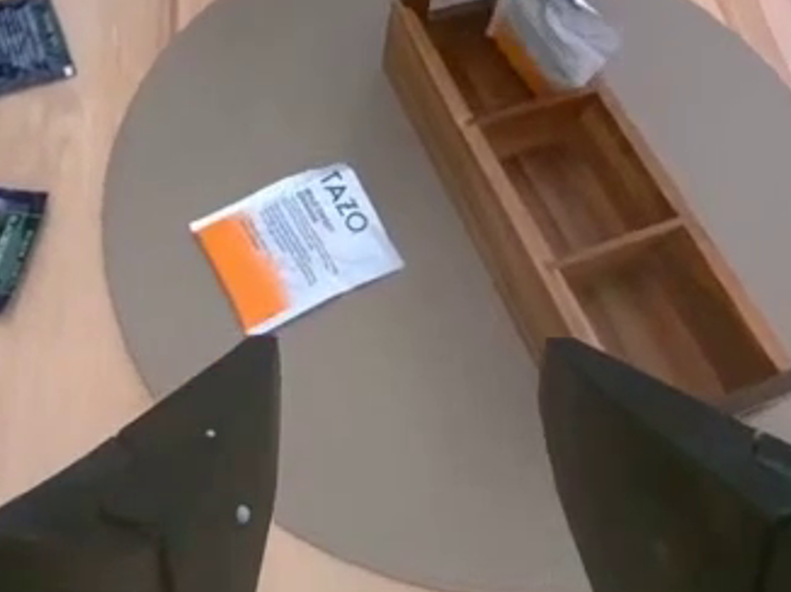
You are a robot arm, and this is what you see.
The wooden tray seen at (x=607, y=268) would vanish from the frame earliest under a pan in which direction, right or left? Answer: left
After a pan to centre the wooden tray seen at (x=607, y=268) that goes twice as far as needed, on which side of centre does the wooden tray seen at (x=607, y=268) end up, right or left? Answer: left
